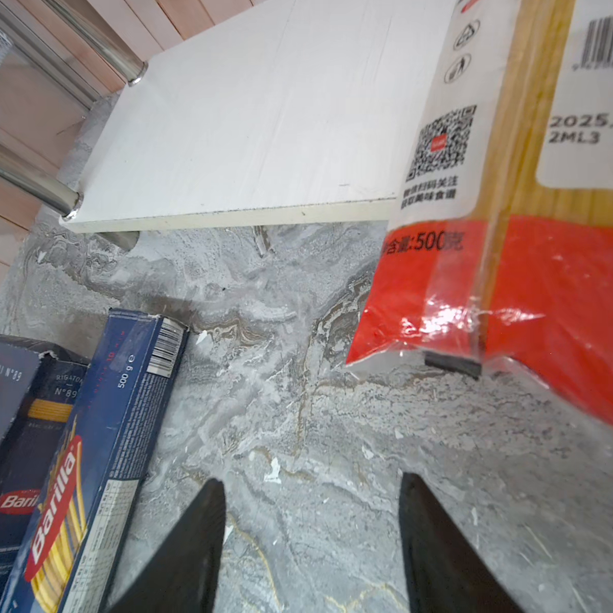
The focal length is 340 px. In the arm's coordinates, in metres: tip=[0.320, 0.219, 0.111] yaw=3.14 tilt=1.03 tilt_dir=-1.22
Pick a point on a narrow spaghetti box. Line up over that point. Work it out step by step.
Narrow spaghetti box: pixel (72, 541)
Spot straight below the gripper: (399, 490)
Offset right in the picture ≈ -0.202 m
Offset up in the picture ≈ -0.025 m
Picture right, in the arm's axes = (cos(yaw), sin(yaw)) = (cos(3.14), sin(3.14)) = (-1.000, 0.002)
Picture up, in the arm's axes = (-sin(yaw), cos(yaw)) = (-0.002, -1.000)
Move = offset right * picture right + offset up * picture up = -0.202 * (-1.000, 0.002) + (-0.025) * (-0.002, -1.000) = (0.202, 0.025) m
Goal = tip + move = (0.320, 0.219) + (0.202, 0.025) = (0.522, 0.244) m
Distance to move = sqrt(0.202^2 + 0.025^2) = 0.204 m
Lined up to begin with (within 0.02 m)? 0.204 >= 0.02, so no
